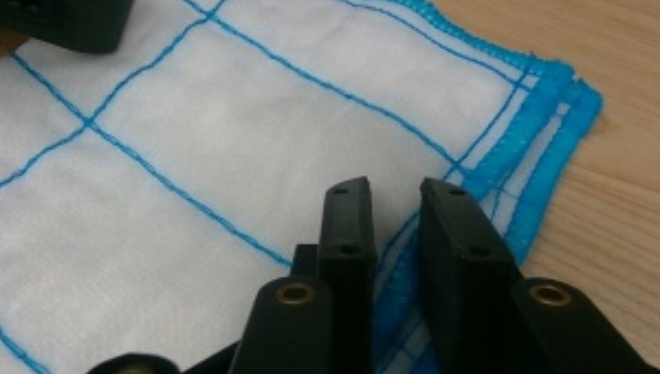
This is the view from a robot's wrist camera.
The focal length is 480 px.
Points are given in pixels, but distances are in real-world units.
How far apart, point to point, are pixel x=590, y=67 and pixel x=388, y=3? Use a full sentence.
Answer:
The estimated distance from pixel x=388, y=3 to pixel x=590, y=67 is 6.4 centimeters.
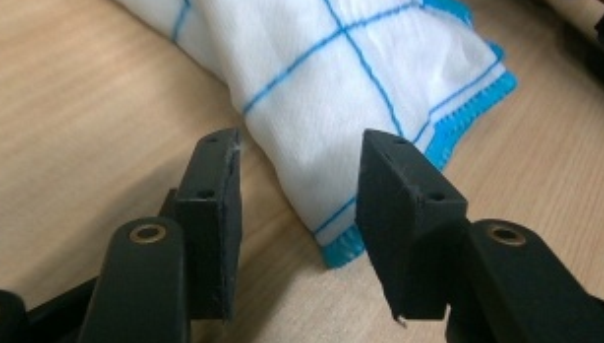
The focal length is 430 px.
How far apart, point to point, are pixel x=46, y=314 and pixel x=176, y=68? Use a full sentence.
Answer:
The estimated distance from pixel x=176, y=68 to pixel x=46, y=314 is 9.1 centimeters.
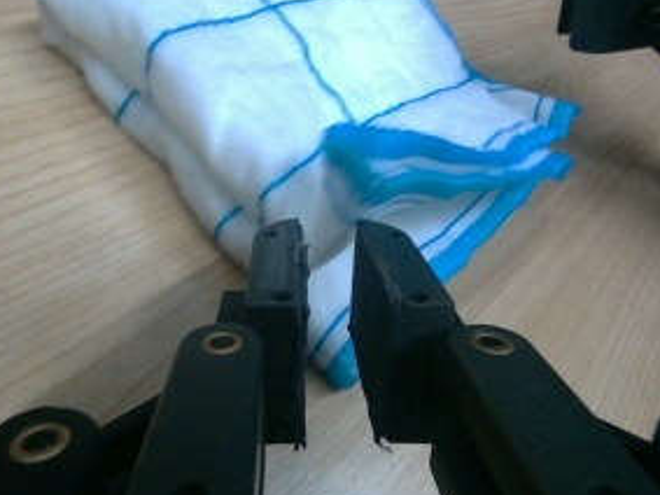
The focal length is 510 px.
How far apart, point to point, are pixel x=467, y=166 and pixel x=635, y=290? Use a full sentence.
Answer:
The estimated distance from pixel x=635, y=290 to pixel x=467, y=166 is 11.0 centimeters.
